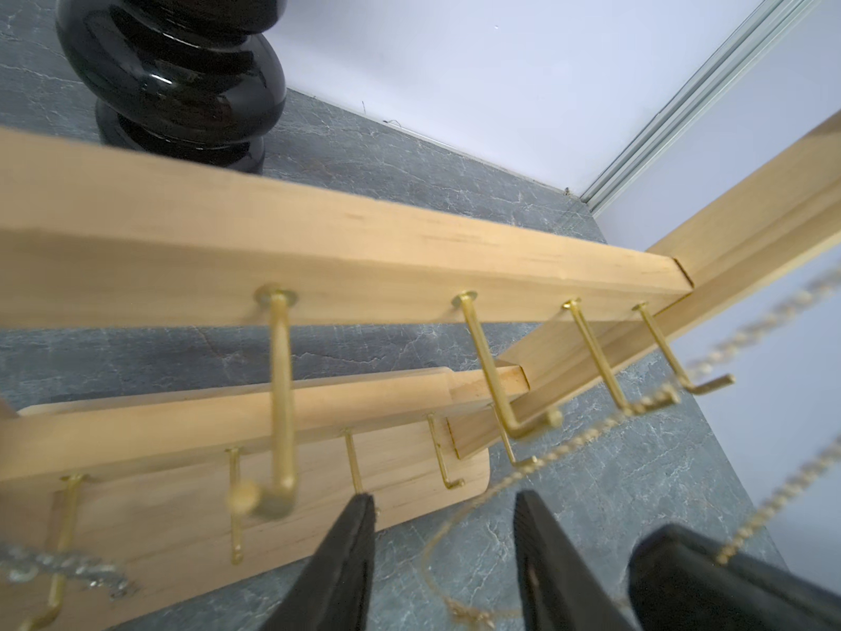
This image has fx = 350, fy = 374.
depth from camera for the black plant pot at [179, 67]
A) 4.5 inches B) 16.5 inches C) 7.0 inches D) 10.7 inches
C
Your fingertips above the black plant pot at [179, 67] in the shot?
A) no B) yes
A
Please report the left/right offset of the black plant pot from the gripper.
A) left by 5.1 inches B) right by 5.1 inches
A
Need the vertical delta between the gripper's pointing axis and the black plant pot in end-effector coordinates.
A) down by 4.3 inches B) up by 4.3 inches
B
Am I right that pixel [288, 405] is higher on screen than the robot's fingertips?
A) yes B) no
A
